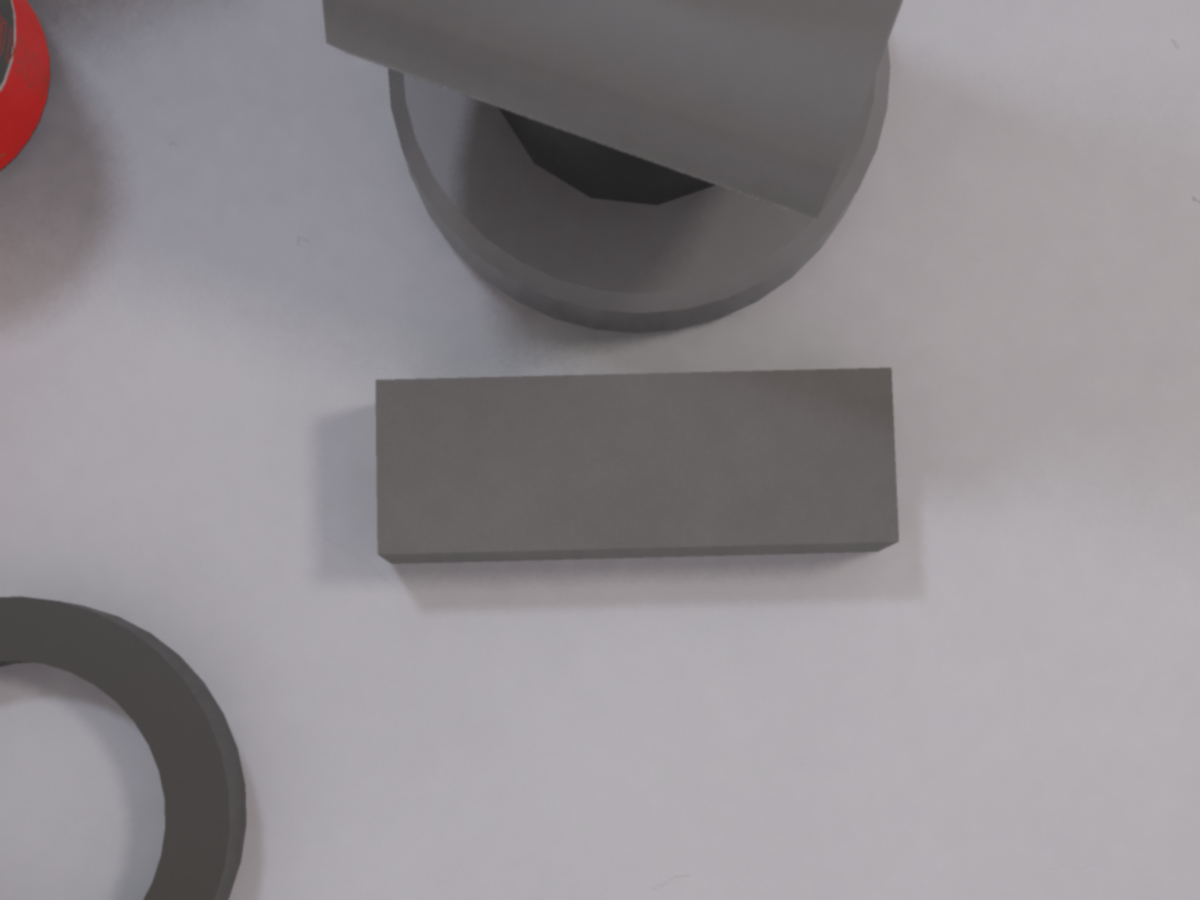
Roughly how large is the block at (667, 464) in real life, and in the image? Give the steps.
True span ≈ 12.3 cm
Edge pixels: (376, 472), (895, 459)
Span in pixels = sqrt((895 - 376)^2 + (472 - 459)^2) = 519 px
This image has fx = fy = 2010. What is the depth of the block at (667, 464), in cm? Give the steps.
Depth = focal length * true span / span in pixels = 2010 * 12.3 / 519 = 47.6 cm
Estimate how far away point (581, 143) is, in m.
0.44
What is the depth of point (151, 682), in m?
0.48
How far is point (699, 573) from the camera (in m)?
0.51
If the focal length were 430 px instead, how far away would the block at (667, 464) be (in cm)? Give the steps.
Depth = focal length * true span / span in pixels = 430 * 12.3 / 519 = 10.2 cm
